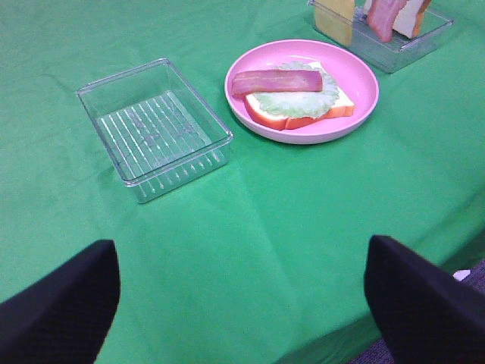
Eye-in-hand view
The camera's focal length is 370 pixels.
**longest dimension the reddish bacon strip at <248, 83>
Roughly is fine. Reply in plain English.**
Around 13 cm, longest side.

**Estimate the camera's range to the reddish bacon strip at <248, 83>. Roughly is fine. Reply in plain English.**
Somewhere near 53 cm.

